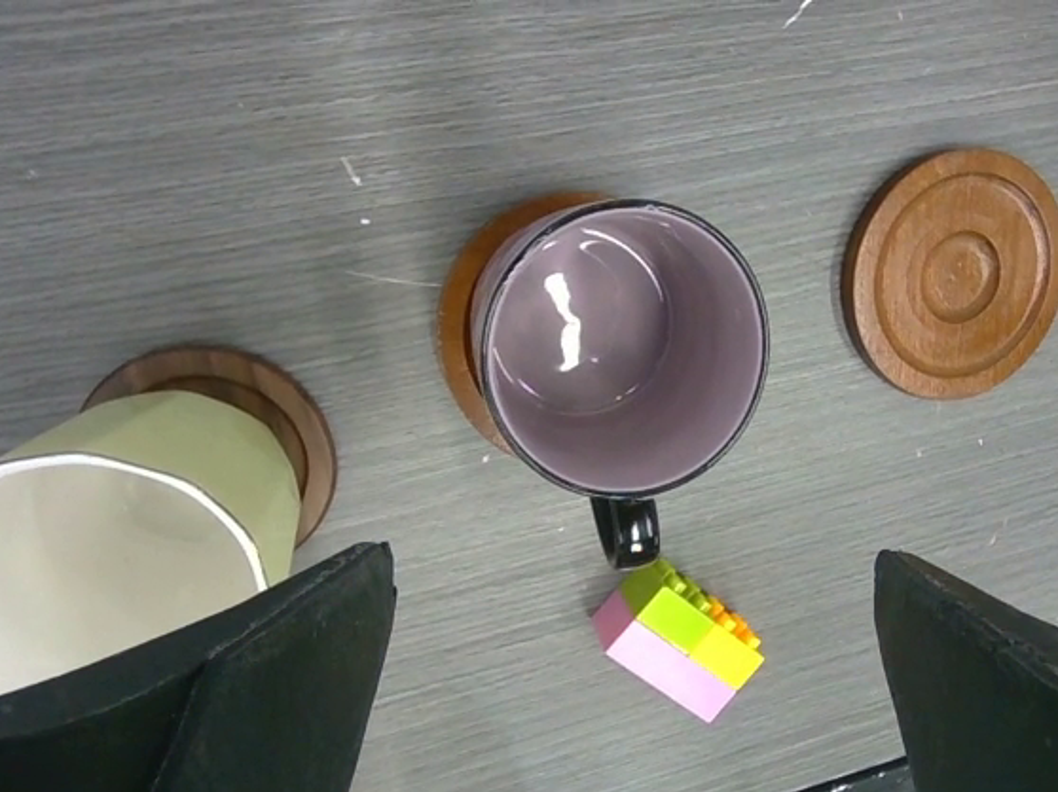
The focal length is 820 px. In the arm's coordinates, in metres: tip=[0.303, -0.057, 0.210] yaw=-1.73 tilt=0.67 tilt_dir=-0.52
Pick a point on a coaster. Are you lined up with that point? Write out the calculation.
Coaster: at (954, 270)
Spot straight below the gripper: (535, 427)
Offset right in the image ≈ 0.199 m
Offset up in the image ≈ 0.047 m
Image right, in the arm's axes = (cos(yaw), sin(yaw)) = (cos(-1.73), sin(-1.73)) = (-0.159, -0.987)
Image up, in the arm's axes = (-sin(yaw), cos(yaw)) = (0.987, -0.159)
Move = offset right × image right + offset up × image up = 0.199 × (-0.159, -0.987) + 0.047 × (0.987, -0.159) = (0.015, -0.204) m
Target = tip + move = (0.303, -0.057) + (0.015, -0.204) = (0.318, -0.261) m
Distance to move = √(0.015² + (-0.204)²) = 0.205 m
Lined up (within 0.02 m)? 0.205 ≥ 0.02, so no
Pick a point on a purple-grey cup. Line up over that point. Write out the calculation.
Purple-grey cup: at (619, 313)
Spot straight below the gripper: (535, 427)
Offset right in the image ≈ 0.046 m
Offset up in the image ≈ 0.030 m
Image right, in the arm's axes = (cos(yaw), sin(yaw)) = (cos(-1.73), sin(-1.73)) = (-0.159, -0.987)
Image up, in the arm's axes = (-sin(yaw), cos(yaw)) = (0.987, -0.159)
Move = offset right × image right + offset up × image up = 0.046 × (-0.159, -0.987) + 0.030 × (0.987, -0.159) = (0.022, -0.050) m
Target = tip + move = (0.303, -0.057) + (0.022, -0.050) = (0.325, -0.107) m
Distance to move = √(0.022² + (-0.050)²) = 0.055 m
Lined up before moving (within 0.02 m)? 0.055 ≥ 0.02, so no
